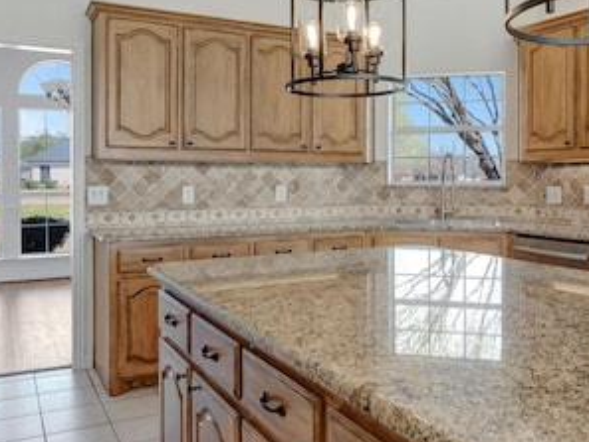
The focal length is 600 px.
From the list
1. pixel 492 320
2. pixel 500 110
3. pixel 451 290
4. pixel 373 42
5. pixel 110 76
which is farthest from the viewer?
pixel 500 110

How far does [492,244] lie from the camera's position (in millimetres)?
3868

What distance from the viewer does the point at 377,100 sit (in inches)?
182

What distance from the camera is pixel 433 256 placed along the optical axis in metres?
2.22

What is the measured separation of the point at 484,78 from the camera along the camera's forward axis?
4.49m

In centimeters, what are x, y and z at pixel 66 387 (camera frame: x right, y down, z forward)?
(-130, 95, 359)

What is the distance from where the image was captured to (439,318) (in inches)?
51.4

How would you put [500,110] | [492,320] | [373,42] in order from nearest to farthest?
[492,320] → [373,42] → [500,110]

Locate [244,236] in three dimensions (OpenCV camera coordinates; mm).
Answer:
(-288, 88, 3631)

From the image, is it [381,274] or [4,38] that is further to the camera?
[4,38]

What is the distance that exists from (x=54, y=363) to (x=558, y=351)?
366 cm

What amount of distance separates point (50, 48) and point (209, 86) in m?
0.99

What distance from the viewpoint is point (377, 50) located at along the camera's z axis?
78.7 inches

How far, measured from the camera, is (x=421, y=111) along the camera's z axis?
15.3 feet

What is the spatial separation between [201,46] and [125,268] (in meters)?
1.45

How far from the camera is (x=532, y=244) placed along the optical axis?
12.1ft

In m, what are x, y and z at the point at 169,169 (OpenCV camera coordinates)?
(-0.83, -0.35, 4.05)

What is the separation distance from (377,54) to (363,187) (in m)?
2.72

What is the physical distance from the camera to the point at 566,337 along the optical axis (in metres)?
1.14

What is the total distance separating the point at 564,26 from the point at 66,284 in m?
5.67

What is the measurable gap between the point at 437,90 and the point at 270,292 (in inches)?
137

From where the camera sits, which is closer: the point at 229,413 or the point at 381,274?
the point at 229,413

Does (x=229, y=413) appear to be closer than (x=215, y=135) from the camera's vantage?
Yes
